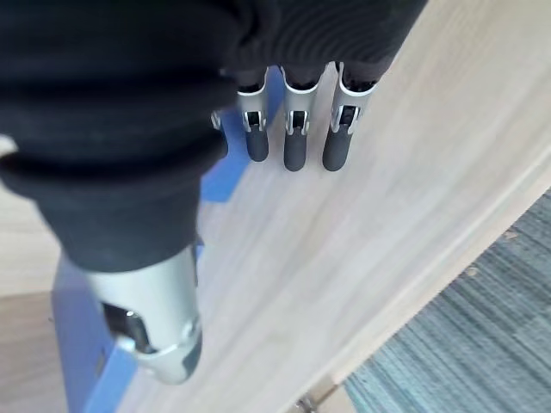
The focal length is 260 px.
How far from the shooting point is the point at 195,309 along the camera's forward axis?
0.258ft

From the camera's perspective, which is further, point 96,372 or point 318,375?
point 96,372

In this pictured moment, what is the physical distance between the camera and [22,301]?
36.7 cm

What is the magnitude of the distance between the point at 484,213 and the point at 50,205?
0.441 feet

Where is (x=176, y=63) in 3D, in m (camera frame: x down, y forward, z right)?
(-0.027, 0.045, -0.016)

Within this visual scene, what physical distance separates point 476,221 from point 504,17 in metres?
0.077

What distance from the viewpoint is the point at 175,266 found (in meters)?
0.068

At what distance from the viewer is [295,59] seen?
6.4 centimetres

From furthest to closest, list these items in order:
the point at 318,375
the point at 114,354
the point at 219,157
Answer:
the point at 114,354, the point at 318,375, the point at 219,157

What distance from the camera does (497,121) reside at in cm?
9.8

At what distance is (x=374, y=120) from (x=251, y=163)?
0.275 feet

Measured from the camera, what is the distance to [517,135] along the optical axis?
3.68 inches

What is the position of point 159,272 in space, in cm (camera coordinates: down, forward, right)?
(1.4, 6.6, -2.7)

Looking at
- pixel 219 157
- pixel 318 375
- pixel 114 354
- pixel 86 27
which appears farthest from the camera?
pixel 114 354

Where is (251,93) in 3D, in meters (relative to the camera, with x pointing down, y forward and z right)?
(-0.055, 0.116, -0.007)

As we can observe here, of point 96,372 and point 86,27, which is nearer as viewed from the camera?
point 86,27

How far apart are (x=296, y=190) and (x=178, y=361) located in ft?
0.358

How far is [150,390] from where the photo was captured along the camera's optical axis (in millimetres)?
267

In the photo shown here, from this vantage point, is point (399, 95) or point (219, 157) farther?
point (399, 95)

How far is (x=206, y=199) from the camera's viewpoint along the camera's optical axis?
0.187 metres

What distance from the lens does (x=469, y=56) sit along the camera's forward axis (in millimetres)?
103

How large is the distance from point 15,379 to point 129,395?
0.138 metres

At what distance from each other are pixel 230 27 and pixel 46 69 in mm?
31
